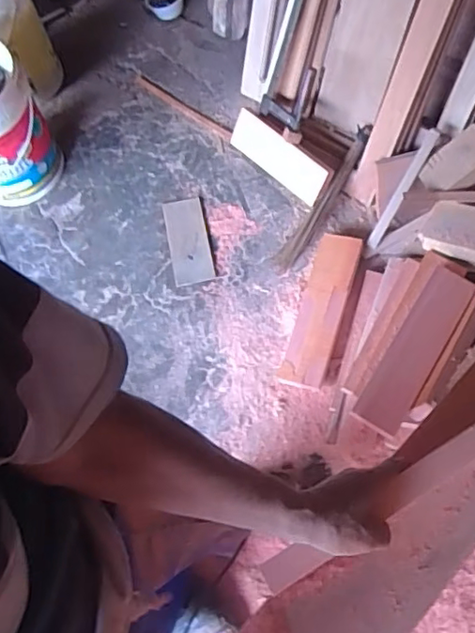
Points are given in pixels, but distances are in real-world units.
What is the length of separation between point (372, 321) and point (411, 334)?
12.7cm

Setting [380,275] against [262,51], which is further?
[262,51]

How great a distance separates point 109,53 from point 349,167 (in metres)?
0.96

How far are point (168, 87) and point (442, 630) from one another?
5.646 feet

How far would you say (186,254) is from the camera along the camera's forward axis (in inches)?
64.15

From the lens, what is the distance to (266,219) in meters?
1.64

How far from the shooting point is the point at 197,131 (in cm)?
180.0

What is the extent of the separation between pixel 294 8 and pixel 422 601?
146.3cm

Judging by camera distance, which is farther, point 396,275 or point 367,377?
point 396,275

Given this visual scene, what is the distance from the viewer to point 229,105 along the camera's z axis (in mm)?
1804

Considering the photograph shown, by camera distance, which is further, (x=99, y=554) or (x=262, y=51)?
(x=262, y=51)

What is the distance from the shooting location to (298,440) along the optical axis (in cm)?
136.7

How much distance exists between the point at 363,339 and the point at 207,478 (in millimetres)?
959

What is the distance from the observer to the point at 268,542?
4.182ft

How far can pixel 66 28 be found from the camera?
2.04m

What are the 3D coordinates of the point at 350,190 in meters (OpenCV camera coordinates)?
(0.330, -0.356, 1.610)

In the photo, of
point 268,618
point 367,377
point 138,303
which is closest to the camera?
point 268,618

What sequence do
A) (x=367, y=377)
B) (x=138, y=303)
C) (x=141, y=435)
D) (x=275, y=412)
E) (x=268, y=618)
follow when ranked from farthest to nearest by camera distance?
1. (x=138, y=303)
2. (x=275, y=412)
3. (x=367, y=377)
4. (x=268, y=618)
5. (x=141, y=435)

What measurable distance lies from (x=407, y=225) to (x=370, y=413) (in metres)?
0.56

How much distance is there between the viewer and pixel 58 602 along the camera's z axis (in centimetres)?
40.4

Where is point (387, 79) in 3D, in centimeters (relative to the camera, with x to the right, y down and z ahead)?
(40.9, -63.3, 151.5)

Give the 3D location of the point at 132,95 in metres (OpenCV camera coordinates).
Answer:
(-0.322, -0.703, 1.881)

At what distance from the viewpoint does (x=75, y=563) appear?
42.8 cm
